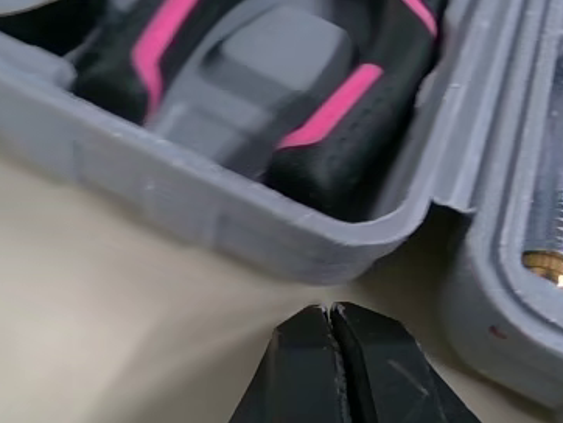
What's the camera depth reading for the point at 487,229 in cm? 9.4cm
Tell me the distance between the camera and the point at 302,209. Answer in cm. 8.7cm
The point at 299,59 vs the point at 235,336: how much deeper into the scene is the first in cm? 2.1cm
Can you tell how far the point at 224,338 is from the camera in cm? 9.8cm
